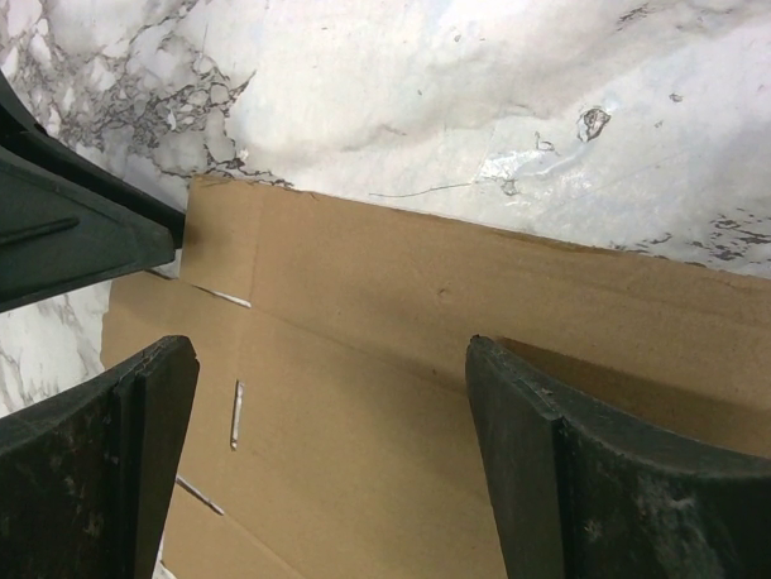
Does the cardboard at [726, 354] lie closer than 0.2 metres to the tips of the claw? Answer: yes
